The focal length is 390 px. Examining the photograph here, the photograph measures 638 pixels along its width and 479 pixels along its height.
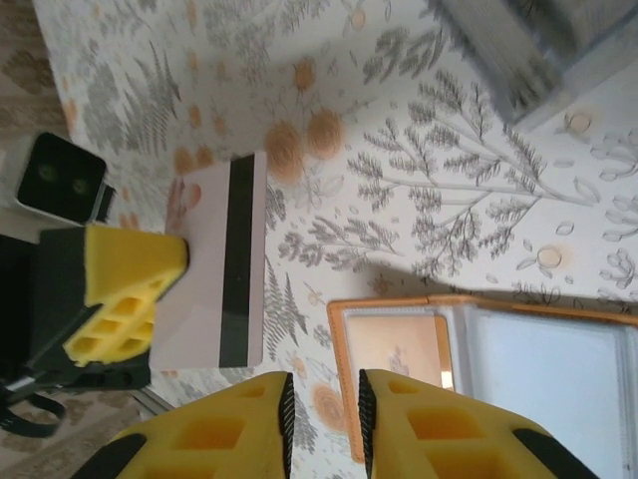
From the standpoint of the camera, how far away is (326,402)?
301 millimetres

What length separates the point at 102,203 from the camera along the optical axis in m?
0.226

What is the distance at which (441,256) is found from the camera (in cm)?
20.0

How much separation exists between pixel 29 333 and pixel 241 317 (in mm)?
91

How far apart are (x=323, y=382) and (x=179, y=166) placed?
9.47 inches

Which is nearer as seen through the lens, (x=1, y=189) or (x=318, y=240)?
(x=1, y=189)

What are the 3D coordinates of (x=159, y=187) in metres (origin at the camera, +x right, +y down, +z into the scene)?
(-0.177, -0.056, 0.421)

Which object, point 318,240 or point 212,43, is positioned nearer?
point 318,240

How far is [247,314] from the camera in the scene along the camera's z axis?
14.1 cm

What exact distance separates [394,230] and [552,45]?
10.9 centimetres

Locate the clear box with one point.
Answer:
(528, 50)

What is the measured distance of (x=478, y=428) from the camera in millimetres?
63

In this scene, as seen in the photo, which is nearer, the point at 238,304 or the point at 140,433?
the point at 140,433

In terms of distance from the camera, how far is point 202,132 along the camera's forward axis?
33.1 centimetres

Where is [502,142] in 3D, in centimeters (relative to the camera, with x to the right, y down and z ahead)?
(7.8, -4.2, 16.6)

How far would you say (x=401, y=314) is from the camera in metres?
0.204

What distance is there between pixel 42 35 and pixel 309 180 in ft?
2.187

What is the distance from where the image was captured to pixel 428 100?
0.607 feet
